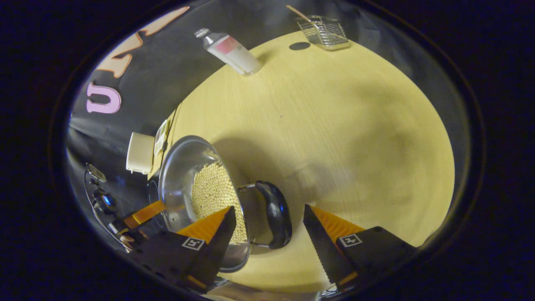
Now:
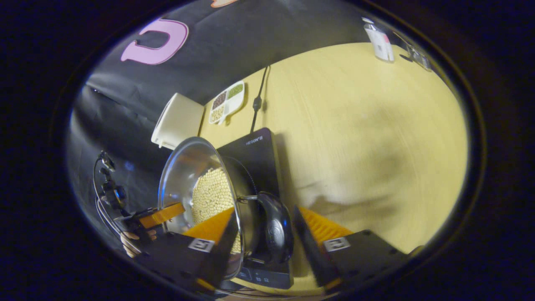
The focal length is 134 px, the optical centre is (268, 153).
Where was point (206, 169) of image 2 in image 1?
[201, 165]
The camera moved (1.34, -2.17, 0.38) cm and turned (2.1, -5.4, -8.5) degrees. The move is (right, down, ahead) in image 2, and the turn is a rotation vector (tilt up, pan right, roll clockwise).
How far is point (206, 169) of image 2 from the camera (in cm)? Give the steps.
Match in image 1: (201, 165)
Lens distortion: too large to triangulate
Estimated depth: about 27.5 cm
